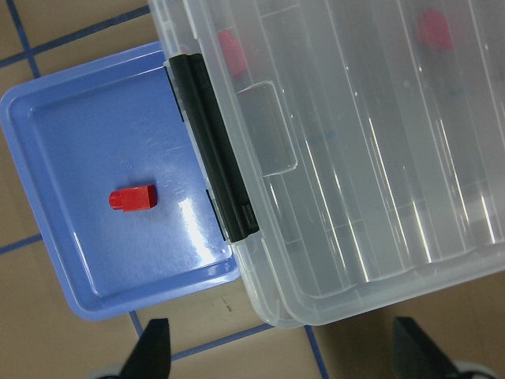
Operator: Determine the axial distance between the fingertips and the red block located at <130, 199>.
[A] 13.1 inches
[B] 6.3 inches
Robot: [A] 13.1 inches
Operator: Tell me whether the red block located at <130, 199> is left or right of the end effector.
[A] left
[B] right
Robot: [A] left
